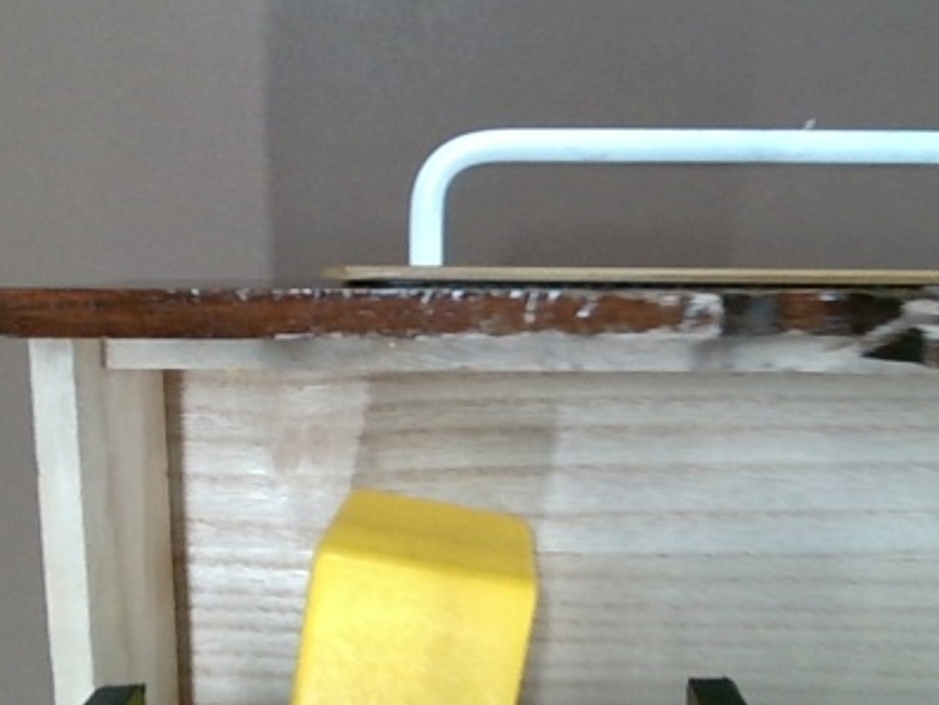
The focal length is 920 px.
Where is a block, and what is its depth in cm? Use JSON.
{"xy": [415, 635], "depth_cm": 20.0}
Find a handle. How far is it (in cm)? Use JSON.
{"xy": [781, 150], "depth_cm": 19.6}
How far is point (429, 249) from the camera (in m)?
0.205
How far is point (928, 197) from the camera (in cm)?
33.6
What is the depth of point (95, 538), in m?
0.203
